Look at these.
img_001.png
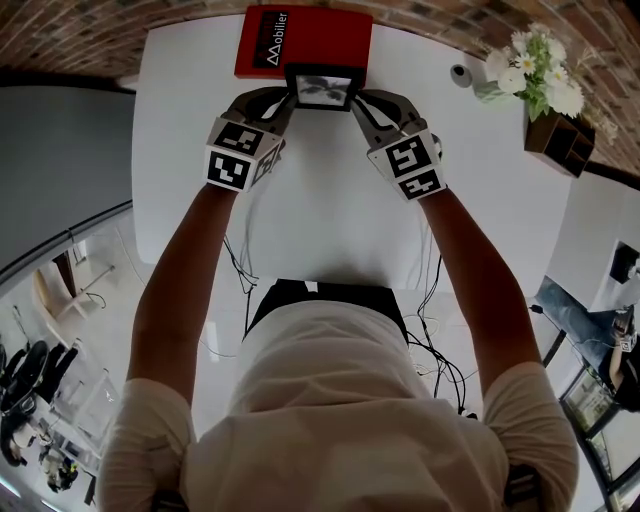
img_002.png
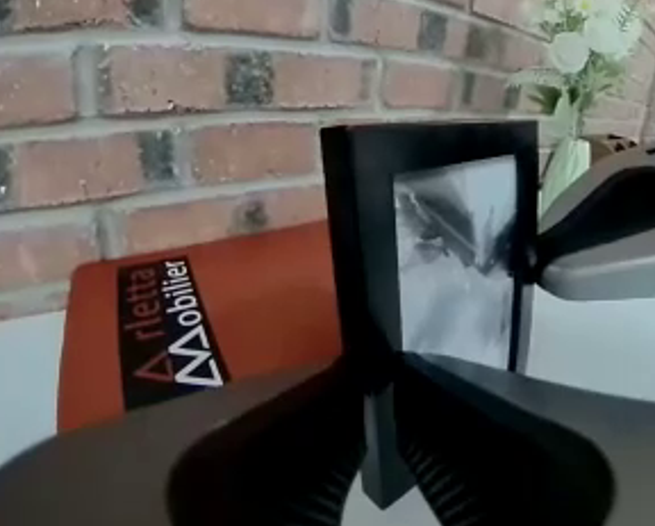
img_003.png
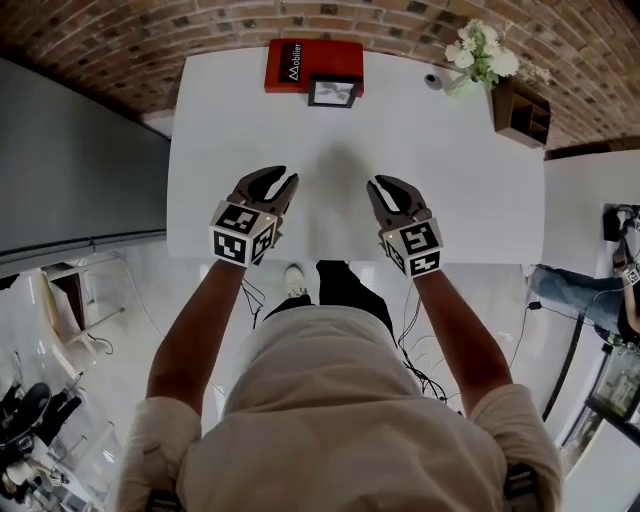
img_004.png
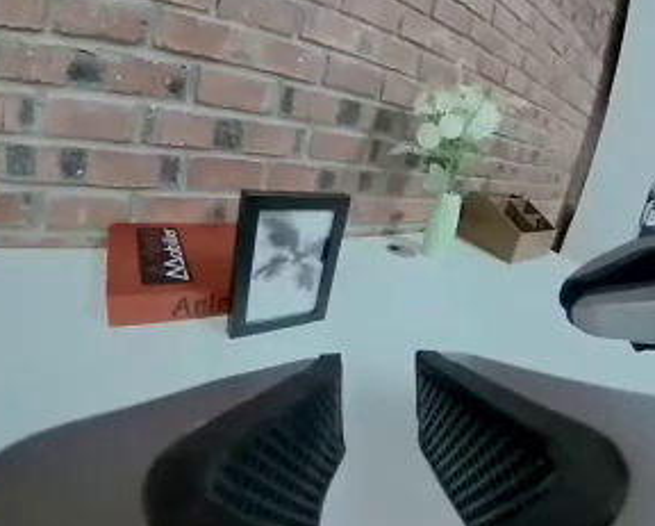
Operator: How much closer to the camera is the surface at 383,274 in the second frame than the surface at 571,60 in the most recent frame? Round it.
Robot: 27 in
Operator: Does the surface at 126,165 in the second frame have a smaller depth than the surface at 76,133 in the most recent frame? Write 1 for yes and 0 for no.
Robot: 1
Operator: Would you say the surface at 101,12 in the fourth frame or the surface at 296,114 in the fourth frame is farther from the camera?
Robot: the surface at 296,114 in the fourth frame
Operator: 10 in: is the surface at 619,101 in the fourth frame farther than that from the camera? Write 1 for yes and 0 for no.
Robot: 1
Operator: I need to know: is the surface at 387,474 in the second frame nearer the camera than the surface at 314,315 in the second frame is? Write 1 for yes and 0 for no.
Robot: 1
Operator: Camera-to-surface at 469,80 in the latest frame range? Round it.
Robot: about 24 in
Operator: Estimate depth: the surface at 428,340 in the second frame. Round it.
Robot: about 5 in
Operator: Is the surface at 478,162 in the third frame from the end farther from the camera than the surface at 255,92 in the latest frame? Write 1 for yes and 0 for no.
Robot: 0
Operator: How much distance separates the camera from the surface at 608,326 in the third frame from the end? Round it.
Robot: about 10 in
